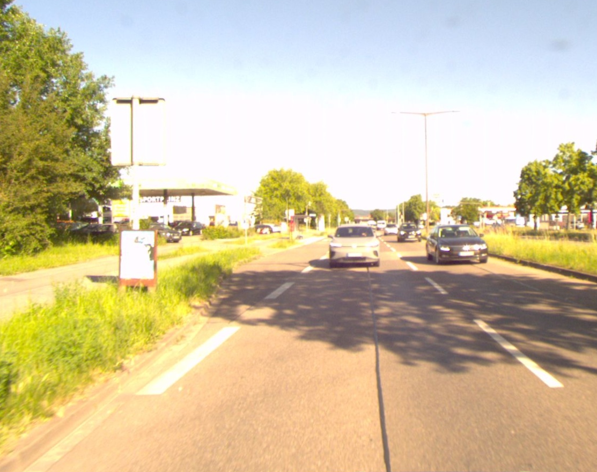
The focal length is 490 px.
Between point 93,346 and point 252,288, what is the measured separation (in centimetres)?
836

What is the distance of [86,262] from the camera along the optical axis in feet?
67.2

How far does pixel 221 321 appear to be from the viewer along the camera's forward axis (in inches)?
354

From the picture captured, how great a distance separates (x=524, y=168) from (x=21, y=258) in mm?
70828

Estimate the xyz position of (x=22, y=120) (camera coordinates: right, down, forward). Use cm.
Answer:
(-1004, -432, 1972)

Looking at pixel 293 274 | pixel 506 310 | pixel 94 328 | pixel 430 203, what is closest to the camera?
pixel 94 328

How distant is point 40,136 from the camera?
19816mm

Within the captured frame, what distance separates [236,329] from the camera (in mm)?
8301

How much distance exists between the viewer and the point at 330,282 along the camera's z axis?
14.1 m

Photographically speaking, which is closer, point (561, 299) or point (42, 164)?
point (561, 299)

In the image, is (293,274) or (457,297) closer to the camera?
(457,297)

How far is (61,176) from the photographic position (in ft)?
73.9

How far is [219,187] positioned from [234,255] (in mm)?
31370

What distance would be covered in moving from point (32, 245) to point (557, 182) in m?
56.8

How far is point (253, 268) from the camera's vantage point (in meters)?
19.8

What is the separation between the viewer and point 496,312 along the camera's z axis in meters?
8.41

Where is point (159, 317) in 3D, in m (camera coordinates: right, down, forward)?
(-2.05, 1.26, 7.88)

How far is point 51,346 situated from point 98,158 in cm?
2056

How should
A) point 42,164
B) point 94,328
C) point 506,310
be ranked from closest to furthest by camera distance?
point 94,328 < point 506,310 < point 42,164

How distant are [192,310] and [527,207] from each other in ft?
239

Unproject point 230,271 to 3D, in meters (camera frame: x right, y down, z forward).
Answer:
(-2.16, 1.23, 17.31)

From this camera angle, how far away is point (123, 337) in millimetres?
6094

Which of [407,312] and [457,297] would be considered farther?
[457,297]
